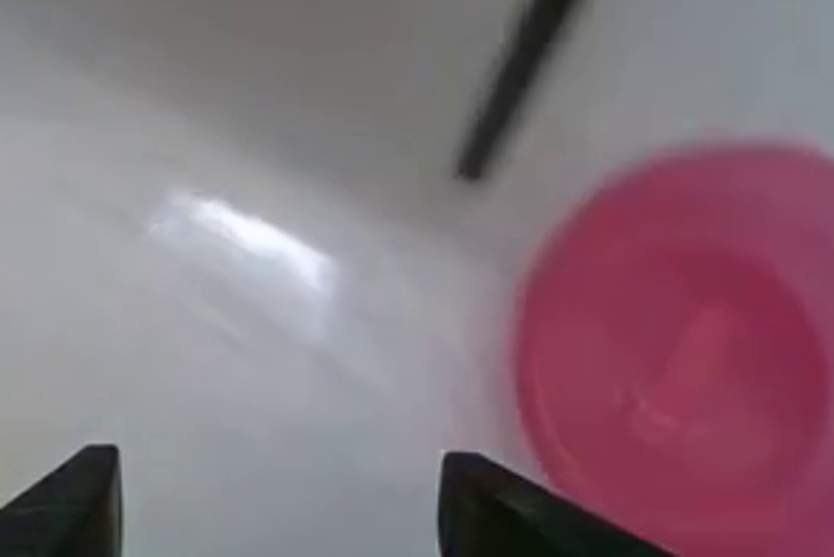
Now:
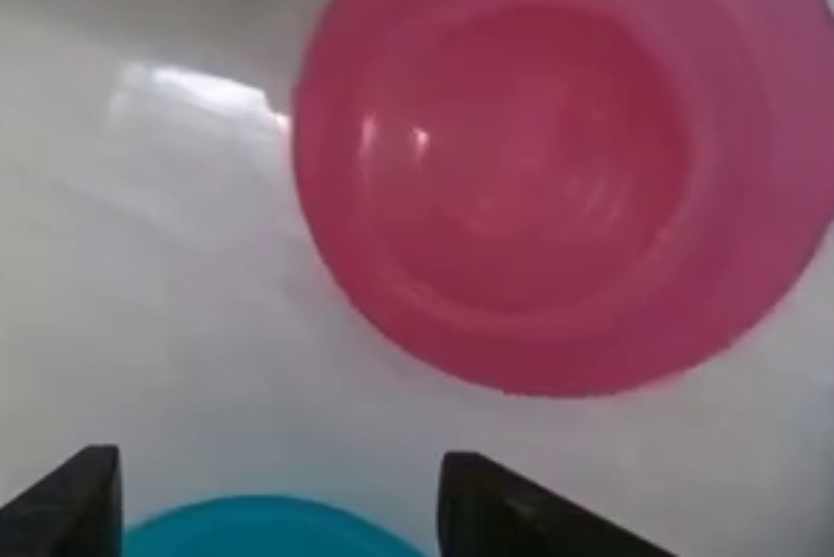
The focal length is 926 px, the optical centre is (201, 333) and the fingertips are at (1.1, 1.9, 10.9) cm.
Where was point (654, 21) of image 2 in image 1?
[819, 292]
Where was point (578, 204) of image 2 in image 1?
[730, 434]
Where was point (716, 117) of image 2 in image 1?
out of view
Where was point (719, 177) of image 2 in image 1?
out of view
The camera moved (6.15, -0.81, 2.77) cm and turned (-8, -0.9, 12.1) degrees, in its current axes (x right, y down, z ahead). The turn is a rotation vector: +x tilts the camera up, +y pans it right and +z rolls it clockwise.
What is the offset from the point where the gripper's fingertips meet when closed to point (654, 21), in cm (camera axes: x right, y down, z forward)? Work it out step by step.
Same point in image 1: (819, 292)
Lens distortion: small
Corrected for the turn = (819, 292) rotated by (8, 0.9, -12.1) degrees = (820, 24)
Disparity in x = 820 - 654 = 166 px
Pixels from centre = 820 - 201 = 619 px
Depth = (focal length * move right - pixels from centre * move ahead) / disparity = (926 * 6.15 - 619 * 2.77) / 166 = (5694.9 - 1714.63) / 166 = 3980.27 / 166 = 24.0 cm
Right of the camera ~ 11.9 cm
Down from the camera ~ -8.2 cm
From the fingertips = (right, down, depth) - fingertips = (11.9, -8.2, 24.0) - (1.1, 1.9, 10.9) = (10.8, -10.1, 13.1) cm
Between the fingers? no
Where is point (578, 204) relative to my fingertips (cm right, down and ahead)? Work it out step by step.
Same point in image 1: (730, 434)
Lens distortion: small
Corrected for the turn = (730, 434) rotated by (8, 0.9, -12.1) degrees = (747, 190)
Disparity in x = 747 - 578 = 169 px
Pixels from centre = 747 - 201 = 546 px
Depth = (focal length * move right - pixels from centre * move ahead) / disparity = (926 * 6.15 - 546 * 2.77) / 169 = (5694.9 - 1512.42) / 169 = 4182.48 / 169 = 24.7 cm
Right of the camera = (x - centre x) * depth / focal length = (578 - 201) * 24.7 / 926 = 10.1 cm
Down from the camera = (y - centre y) * depth / focal length = (204 - 333) * 24.7 / 926 = -3.4 cm
From the fingertips = (right, down, depth) - fingertips = (10.1, -3.4, 24.7) - (1.1, 1.9, 10.9) = (9.0, -5.3, 13.8) cm
Between the fingers? no
